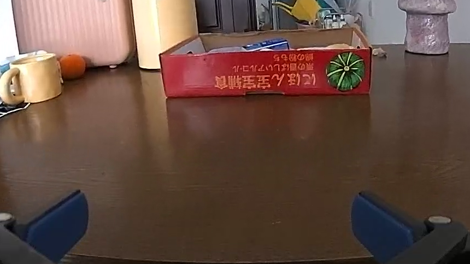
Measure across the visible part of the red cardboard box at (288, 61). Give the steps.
True span ≈ 32.6 cm
Endpoints: (161, 65), (371, 60)
Apparent span = √((371 - 161)² + (65 - 60)²) = 210 px
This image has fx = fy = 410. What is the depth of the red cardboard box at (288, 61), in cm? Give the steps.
Depth = focal length × true span / apparent span = 410 × 32.6 / 210 = 63.6 cm
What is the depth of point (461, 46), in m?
0.900
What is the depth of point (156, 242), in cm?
29.0
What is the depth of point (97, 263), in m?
0.275
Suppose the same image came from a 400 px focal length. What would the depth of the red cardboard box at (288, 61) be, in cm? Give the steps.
Depth = focal length × true span / apparent span = 400 × 32.6 / 210 = 62.1 cm
